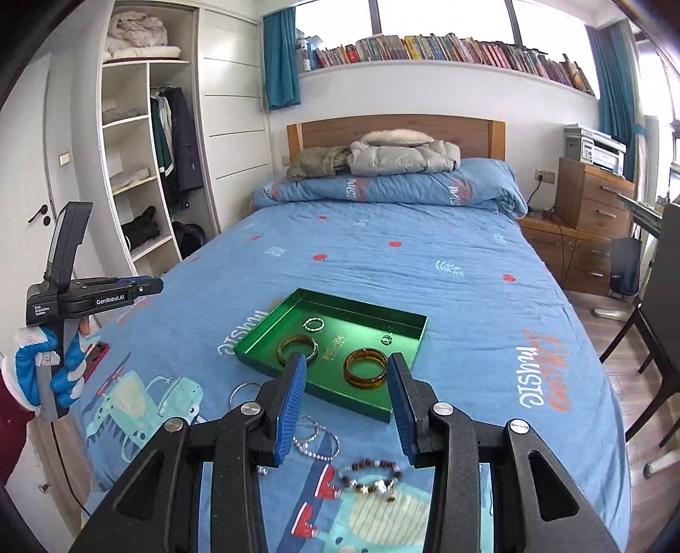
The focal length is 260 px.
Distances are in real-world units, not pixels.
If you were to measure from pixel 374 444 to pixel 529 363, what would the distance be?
1.045 ft

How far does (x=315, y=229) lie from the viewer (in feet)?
3.426

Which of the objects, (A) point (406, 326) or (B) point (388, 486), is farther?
(A) point (406, 326)

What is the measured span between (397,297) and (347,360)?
0.234 m

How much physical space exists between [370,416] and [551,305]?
538 millimetres

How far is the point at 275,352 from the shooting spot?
47.6 cm

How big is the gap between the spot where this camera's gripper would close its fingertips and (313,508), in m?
0.262

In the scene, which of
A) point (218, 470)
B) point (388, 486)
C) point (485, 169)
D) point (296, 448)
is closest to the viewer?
point (218, 470)

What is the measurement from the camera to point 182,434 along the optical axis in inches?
2.41

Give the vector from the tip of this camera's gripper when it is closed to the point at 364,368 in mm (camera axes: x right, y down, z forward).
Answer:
(30, 95, 300)

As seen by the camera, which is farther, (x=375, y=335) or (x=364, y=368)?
(x=375, y=335)

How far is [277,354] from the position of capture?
45.7 cm

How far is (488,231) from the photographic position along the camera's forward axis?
3.137 ft

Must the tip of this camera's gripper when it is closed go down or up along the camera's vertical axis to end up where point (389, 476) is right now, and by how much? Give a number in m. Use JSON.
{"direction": "down", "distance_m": 0.200}

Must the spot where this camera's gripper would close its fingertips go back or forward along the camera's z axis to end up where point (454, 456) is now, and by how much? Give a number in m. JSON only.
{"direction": "back", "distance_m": 0.071}

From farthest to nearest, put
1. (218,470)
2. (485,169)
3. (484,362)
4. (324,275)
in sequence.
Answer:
1. (485,169)
2. (324,275)
3. (484,362)
4. (218,470)

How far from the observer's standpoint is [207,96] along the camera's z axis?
115.6cm

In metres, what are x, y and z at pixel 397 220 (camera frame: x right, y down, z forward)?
(0.214, -0.293, 1.071)

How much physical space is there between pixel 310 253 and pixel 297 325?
361mm

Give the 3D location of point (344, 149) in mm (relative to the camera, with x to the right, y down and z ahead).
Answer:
(-13, -852, 1423)

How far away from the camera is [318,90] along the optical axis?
154.0cm

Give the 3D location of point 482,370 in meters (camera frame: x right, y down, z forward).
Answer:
(0.235, 0.139, 0.395)

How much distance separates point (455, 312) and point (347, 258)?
1.225ft

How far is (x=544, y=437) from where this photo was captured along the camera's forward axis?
0.259m

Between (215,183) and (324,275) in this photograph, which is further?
(215,183)

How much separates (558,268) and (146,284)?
1872 millimetres

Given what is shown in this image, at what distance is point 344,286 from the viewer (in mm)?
661
